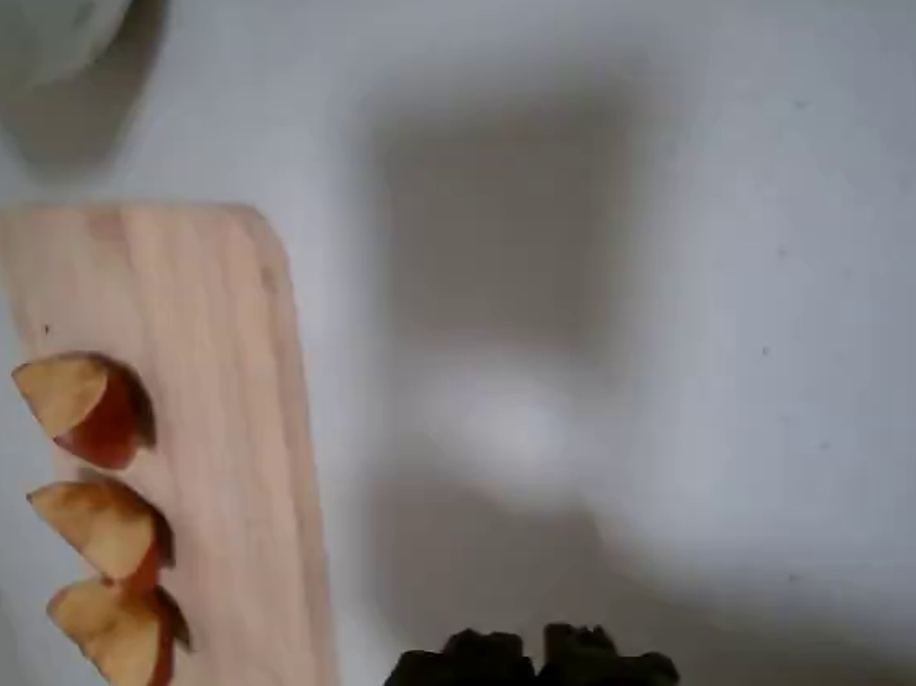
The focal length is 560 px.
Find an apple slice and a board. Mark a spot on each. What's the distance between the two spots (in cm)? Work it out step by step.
Apple slice: pixel (118, 628), depth ≈ 15.9 cm
Board: pixel (176, 290), depth ≈ 12.5 cm
Gap in the image plane ≈ 9.2 cm
Depth gap = 15.9 − 12.5 = 3.4 cm
Distance = √(gap in the image plane² + depth gap²) = √(9.2² + 3.4²) = 9.8 cm
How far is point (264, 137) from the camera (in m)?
0.10
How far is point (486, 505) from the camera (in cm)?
9.7
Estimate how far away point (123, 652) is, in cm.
15.7
